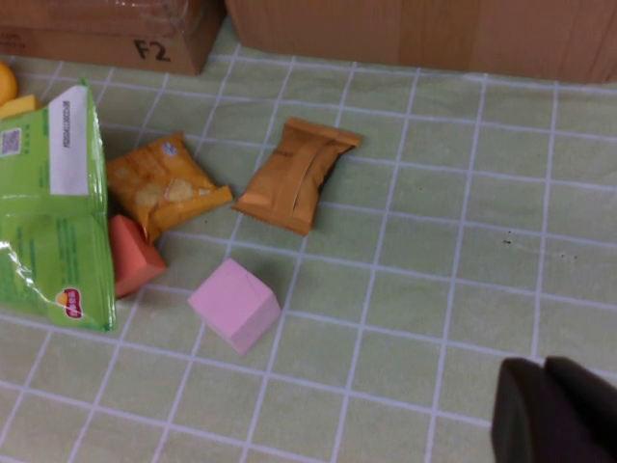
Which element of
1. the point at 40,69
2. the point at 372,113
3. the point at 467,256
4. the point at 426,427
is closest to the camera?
the point at 426,427

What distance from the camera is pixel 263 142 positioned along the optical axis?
0.429 meters

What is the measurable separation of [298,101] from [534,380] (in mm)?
367

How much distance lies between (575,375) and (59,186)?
1.018 ft

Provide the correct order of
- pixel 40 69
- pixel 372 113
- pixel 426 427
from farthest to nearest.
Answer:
pixel 40 69
pixel 372 113
pixel 426 427

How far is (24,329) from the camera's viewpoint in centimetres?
37.9

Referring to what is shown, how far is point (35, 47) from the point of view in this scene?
1.593ft

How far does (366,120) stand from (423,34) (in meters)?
0.070

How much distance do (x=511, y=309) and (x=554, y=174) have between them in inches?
4.01

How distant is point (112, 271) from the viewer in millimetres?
334

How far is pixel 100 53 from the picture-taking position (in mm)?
471

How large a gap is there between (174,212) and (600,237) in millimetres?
270

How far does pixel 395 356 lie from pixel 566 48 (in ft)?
0.776

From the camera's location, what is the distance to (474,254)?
0.368 m

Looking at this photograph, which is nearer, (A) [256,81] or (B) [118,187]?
(B) [118,187]

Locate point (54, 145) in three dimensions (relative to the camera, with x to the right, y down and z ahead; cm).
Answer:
(-15.0, -5.9, 35.2)

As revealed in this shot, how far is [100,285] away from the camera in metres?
0.331

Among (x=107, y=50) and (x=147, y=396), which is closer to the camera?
(x=147, y=396)

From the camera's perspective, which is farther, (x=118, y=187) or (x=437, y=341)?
(x=118, y=187)

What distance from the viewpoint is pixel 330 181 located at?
40.6cm

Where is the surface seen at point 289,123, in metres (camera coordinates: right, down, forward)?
(-0.012, -0.088, 0.425)

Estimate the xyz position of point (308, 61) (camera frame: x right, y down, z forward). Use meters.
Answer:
(0.002, -0.144, 0.461)

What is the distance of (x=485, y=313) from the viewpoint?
0.350 meters
